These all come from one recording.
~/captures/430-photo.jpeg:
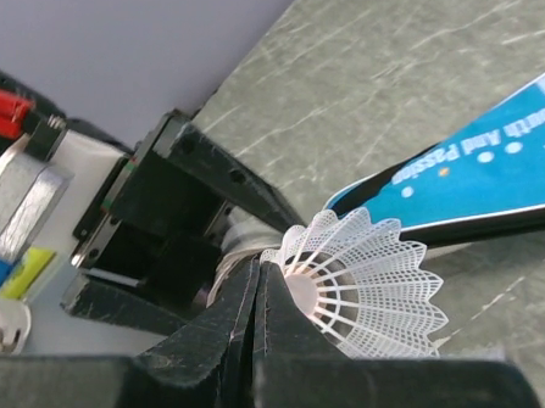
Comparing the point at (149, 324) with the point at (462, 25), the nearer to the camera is the point at (149, 324).
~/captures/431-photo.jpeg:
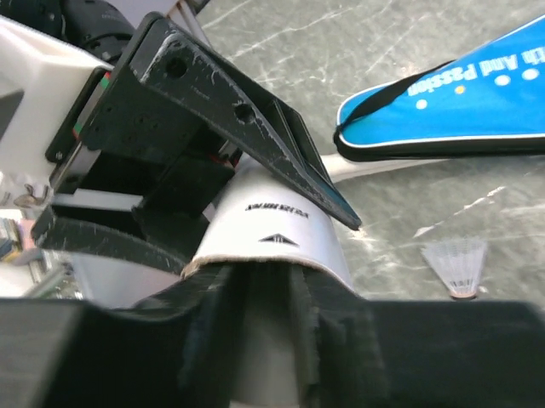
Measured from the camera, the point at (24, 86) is 120 mm away.
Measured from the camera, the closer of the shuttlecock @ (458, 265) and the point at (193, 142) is the point at (193, 142).
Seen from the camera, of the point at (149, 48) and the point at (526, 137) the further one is the point at (526, 137).
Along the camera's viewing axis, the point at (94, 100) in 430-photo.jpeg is 717 mm out.
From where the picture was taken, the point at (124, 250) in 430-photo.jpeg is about 270 mm away.
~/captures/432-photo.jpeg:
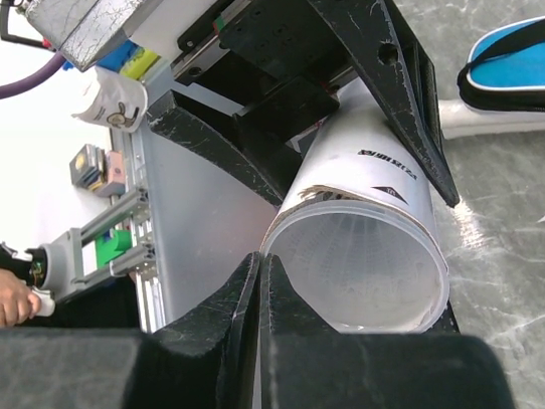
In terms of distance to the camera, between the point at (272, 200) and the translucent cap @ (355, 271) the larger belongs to the point at (272, 200).
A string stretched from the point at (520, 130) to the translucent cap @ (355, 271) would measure 310 mm.
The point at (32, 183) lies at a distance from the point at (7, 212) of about 230 mm.
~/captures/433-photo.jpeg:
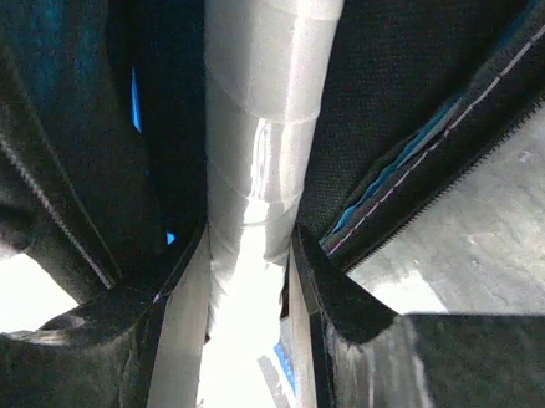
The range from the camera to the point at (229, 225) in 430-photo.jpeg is 308 mm.
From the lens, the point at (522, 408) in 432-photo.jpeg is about 354 mm away.
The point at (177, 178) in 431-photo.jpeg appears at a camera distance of 184 mm.
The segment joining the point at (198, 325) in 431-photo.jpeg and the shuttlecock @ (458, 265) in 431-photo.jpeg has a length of 380 mm.
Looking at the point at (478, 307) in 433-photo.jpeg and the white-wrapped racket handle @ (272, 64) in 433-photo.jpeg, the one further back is the point at (478, 307) in 433-photo.jpeg.
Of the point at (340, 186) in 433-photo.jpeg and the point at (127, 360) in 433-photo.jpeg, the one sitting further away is the point at (340, 186) in 433-photo.jpeg.
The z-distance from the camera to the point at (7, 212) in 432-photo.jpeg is 2113 mm.
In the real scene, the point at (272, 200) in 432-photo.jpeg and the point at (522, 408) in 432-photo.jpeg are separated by 331 mm, point to point.
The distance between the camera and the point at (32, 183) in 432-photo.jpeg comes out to 2269 mm.
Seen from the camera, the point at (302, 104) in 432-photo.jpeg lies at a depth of 218 mm.
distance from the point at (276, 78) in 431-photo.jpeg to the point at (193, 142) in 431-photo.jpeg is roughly 361 mm
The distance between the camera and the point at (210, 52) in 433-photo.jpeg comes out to 98 mm.
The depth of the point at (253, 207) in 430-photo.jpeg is 258 mm.
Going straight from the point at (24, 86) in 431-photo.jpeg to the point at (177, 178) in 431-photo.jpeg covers 79 mm.
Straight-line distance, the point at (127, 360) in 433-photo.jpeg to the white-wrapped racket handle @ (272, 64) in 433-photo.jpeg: 58 mm.
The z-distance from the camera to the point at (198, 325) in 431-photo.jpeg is 70 mm.
